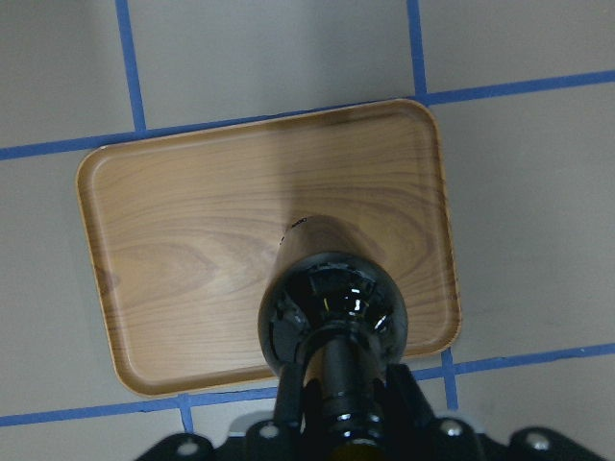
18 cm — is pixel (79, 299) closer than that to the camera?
Nope.
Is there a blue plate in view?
Nope.
